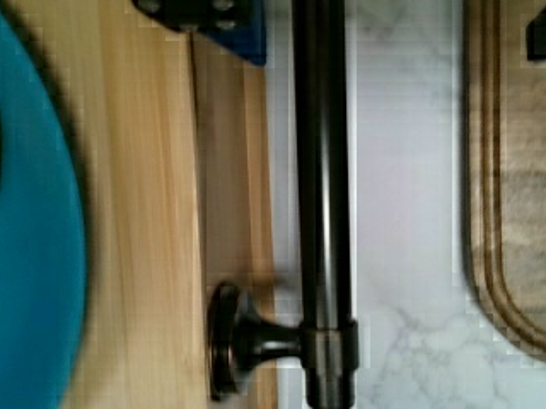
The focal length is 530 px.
### Tell me if the black bar handle @ x=323, y=171 is nearer to the camera than 40 centimeters. Return a boolean.
True

### What distance is the spot at pixel x=139, y=162 from the camera at (centimeters)? Leave out the unit.
18.2

### what depth is the spot at pixel x=540, y=312 at
Answer in centimeters. Leave out the unit.
27.1

